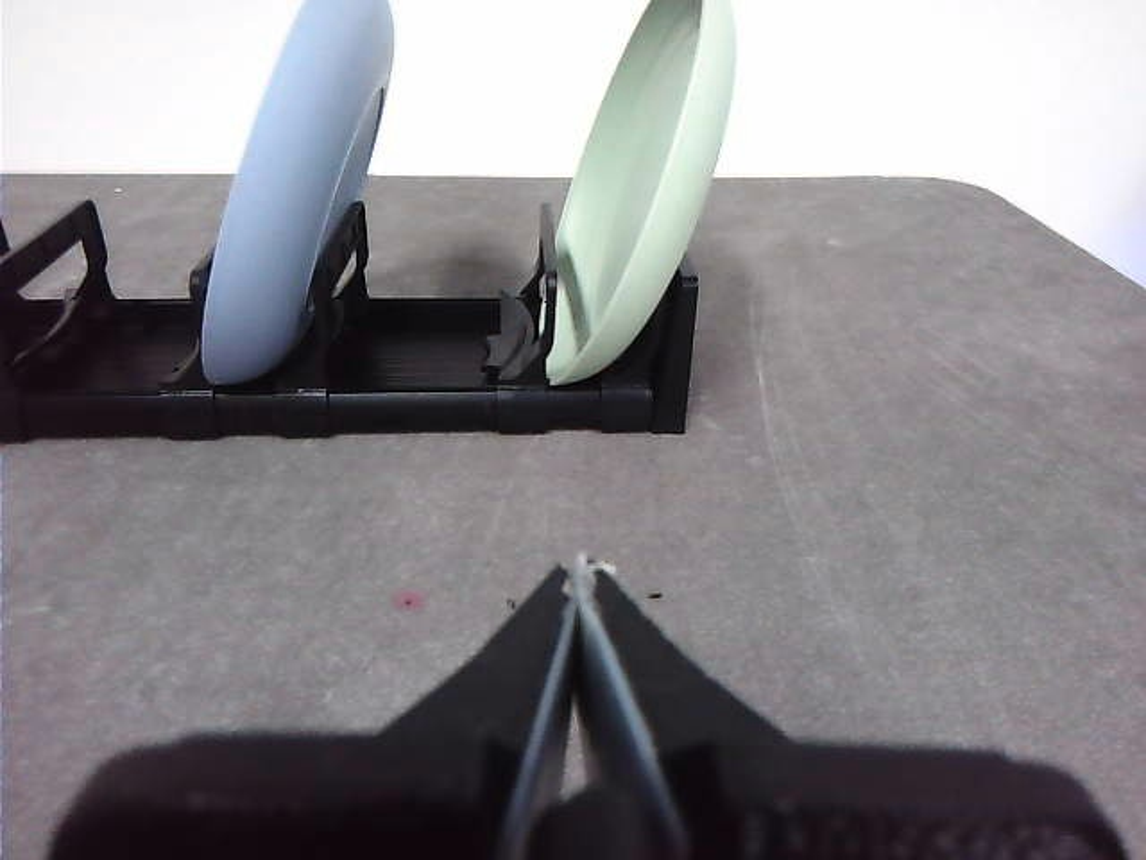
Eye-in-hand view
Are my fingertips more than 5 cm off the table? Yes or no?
yes

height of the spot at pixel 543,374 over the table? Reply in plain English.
Its height is 2.2 cm.

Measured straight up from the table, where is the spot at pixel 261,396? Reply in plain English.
Its height is 2.1 cm.

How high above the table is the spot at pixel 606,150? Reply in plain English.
Its height is 9.3 cm.

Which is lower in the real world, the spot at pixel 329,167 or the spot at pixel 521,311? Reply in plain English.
The spot at pixel 521,311 is lower.

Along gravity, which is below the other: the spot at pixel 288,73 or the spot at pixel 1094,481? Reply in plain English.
The spot at pixel 1094,481 is lower.

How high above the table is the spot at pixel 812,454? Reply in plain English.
Its height is 0.0 cm.

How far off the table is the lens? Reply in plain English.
It's 21.5 cm up.

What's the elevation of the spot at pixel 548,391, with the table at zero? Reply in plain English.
It's 1.9 cm up.

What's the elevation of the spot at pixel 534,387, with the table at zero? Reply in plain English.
It's 2.0 cm up.

